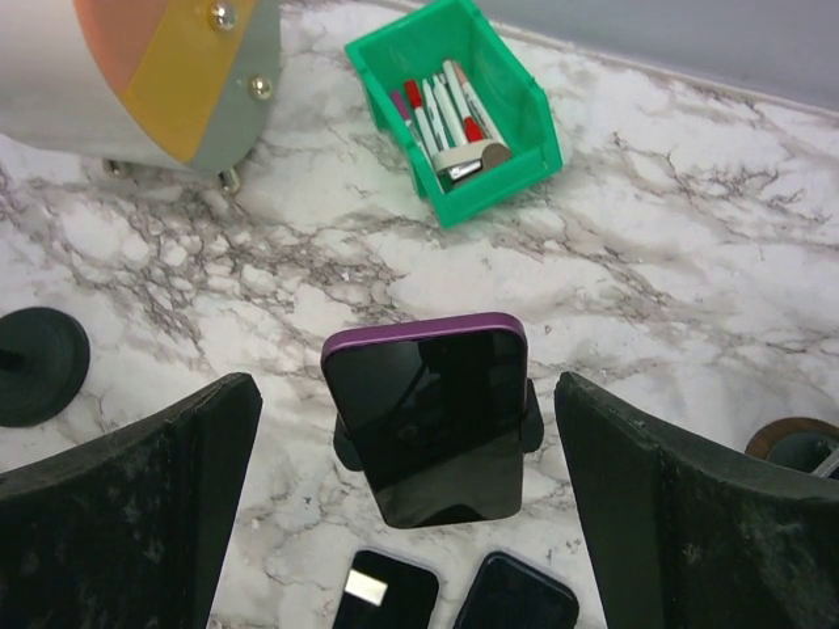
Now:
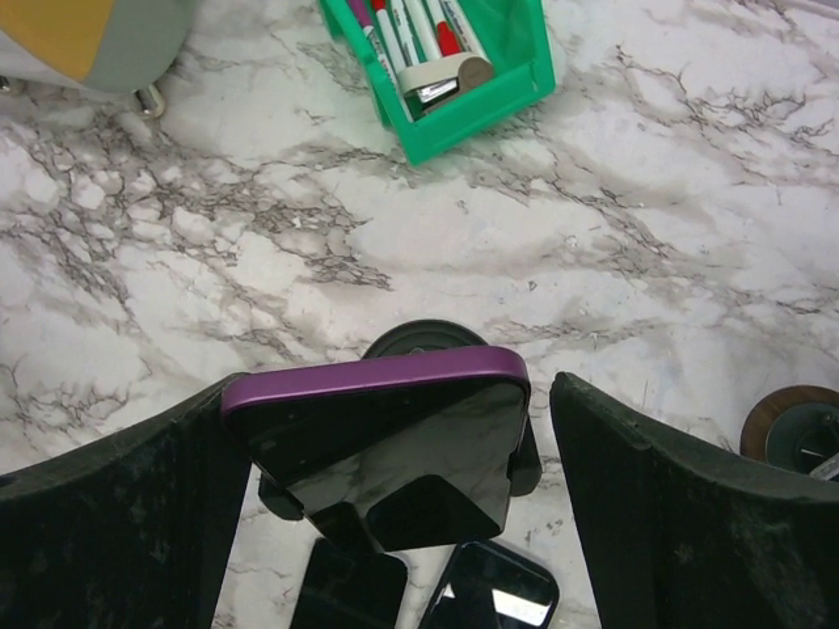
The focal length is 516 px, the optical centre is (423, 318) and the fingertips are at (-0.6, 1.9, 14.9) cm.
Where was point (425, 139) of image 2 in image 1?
[455, 207]
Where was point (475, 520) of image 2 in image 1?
[493, 491]
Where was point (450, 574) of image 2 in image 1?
[477, 588]
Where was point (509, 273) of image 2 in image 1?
[527, 318]
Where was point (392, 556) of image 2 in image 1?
[425, 568]
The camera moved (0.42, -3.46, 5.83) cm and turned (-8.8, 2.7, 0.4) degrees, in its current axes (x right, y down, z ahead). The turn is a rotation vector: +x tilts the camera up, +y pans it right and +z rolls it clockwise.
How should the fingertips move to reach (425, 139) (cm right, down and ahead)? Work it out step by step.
Match in image 1: (455, 207)
Lens distortion: small
Without the rotation = (455, 207) rotated by (8.8, -2.7, -0.4) degrees = (430, 121)
Parallax in y = 121 − 139 = -18 px
Pixels from centre = 121 − 318 = -197 px
Depth = (focal length × move down − pixels from centre × move ahead) / parallax = (516 × (-3.46) − (-197) × 5.83) / (-18) = (-1785.36 − (-1148.51)) / (-18) = -636.85 / (-18) = 35.4 cm
Right of the camera = (x − centre x) × depth / focal length = (425 − 423) × 35.4 / 516 = 0.1 cm
Down from the camera = (y − centre y) × depth / focal length = (139 − 318) × 35.4 / 516 = -12.3 cm
From the fingertips = (right, down, depth) − fingertips = (0.1, -12.3, 35.4) − (-0.6, 1.9, 14.9) = (0.7, -14.2, 20.5) cm
Between the fingers? no
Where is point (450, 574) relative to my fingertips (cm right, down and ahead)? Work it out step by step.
Match in image 1: (477, 588)
Lens distortion: small
Without the rotation = (477, 588) rotated by (8.8, -2.7, -0.4) degrees = (451, 493)
Parallax in y = 493 − 574 = -81 px
Pixels from centre = 493 − 318 = 175 px
Depth = (focal length × move down − pixels from centre × move ahead) / parallax = (516 × (-3.46) − 175 × 5.83) / (-81) = (-1785.36 − 1020.25) / (-81) = -2805.61 / (-81) = 34.6 cm
Right of the camera ≈ 1.8 cm
Down from the camera ≈ 17.3 cm
From the fingertips = (right, down, depth) − fingertips = (1.8, 17.3, 34.6) − (-0.6, 1.9, 14.9) = (2.4, 15.4, 19.7) cm
Between the fingers? no
